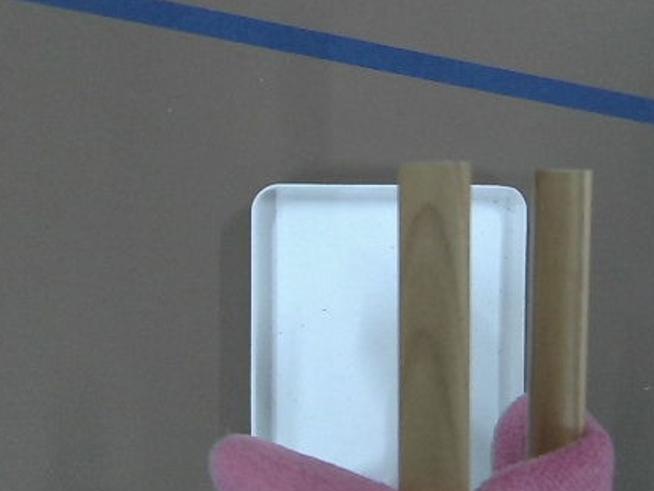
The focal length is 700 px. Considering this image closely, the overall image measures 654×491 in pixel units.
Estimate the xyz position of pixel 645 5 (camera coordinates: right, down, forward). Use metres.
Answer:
(0.129, -0.097, 0.275)

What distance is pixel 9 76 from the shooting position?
0.868 ft

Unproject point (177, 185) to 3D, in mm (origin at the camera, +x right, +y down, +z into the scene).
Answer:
(-56, -22, 269)

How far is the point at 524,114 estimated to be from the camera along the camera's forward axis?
27.4 centimetres

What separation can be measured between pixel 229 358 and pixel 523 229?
0.410 ft

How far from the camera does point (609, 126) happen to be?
0.906 ft

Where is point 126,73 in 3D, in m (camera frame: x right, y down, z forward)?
(-0.074, -0.064, 0.266)

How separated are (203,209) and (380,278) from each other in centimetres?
7.2

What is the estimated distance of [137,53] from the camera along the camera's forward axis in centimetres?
26.6

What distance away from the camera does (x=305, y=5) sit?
0.268 m

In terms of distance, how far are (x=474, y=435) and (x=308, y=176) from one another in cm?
12.2

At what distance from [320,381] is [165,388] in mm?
58

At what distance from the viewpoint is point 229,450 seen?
15.7 centimetres

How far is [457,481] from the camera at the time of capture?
0.467 ft

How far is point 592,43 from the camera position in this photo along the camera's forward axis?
27.4cm

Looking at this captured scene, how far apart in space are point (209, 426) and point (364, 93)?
0.141 meters

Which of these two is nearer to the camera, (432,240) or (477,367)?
(432,240)

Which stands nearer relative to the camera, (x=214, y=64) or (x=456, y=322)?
(x=456, y=322)

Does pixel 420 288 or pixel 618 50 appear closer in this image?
pixel 420 288

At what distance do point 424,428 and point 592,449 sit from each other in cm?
3.6

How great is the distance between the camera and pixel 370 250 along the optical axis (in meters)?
0.272
